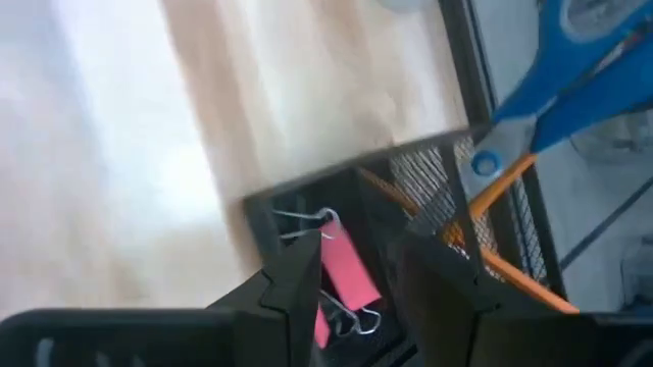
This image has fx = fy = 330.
Q: What is the depth value of the blue-handled scissors at (571, 75)?
a. 770 mm b. 219 mm c. 117 mm d. 410 mm
A: c
Q: How far does the camera sit from the pink clip at (345, 267)?
a. 118 mm b. 178 mm c. 269 mm d. 407 mm
A: b
Q: The blue-handled scissors at (571, 75) is to the right of the end effector, true?
a. No b. Yes
A: b
Q: To get the tool pointing straight at the pink clip at (345, 267), which way do I go and by how much?
a. left 1 mm, down 48 mm b. left 1 mm, up 48 mm
A: a
